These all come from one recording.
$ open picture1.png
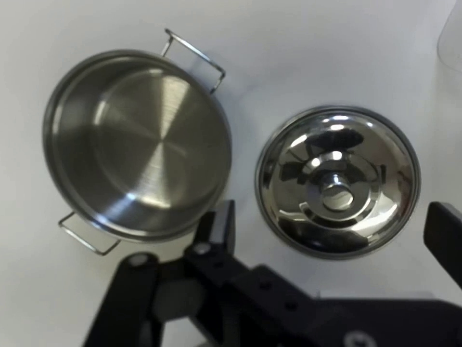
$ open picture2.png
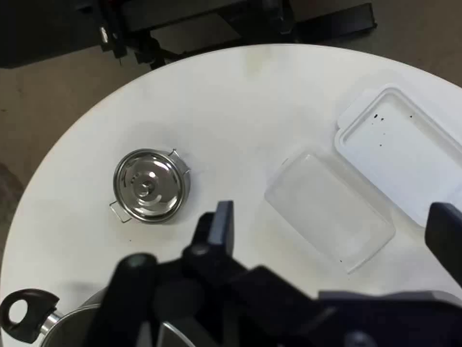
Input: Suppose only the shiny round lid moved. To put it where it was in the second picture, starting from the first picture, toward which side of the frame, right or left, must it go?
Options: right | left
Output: left
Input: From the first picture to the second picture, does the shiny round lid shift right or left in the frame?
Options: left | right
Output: left
